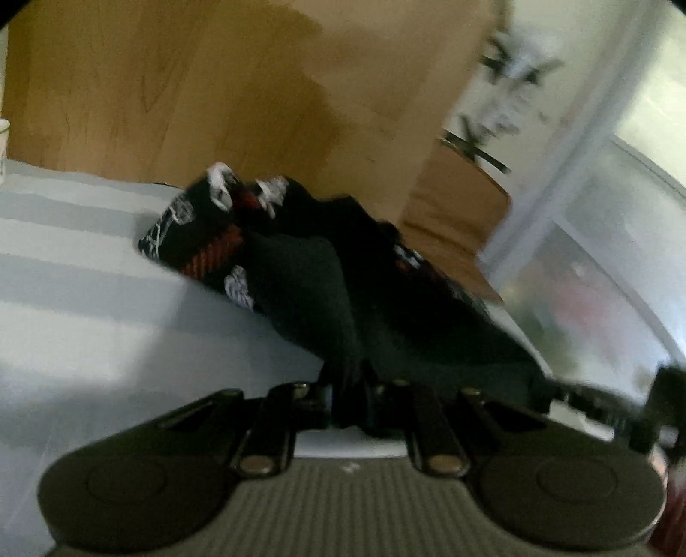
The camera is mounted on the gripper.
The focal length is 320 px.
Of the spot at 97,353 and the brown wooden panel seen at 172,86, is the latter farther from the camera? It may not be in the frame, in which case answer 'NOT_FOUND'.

yes

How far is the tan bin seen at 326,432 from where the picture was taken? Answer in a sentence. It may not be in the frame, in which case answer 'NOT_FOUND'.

NOT_FOUND

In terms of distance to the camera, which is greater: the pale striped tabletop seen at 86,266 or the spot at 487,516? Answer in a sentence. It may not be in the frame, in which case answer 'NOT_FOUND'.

The pale striped tabletop seen at 86,266 is the farther one.

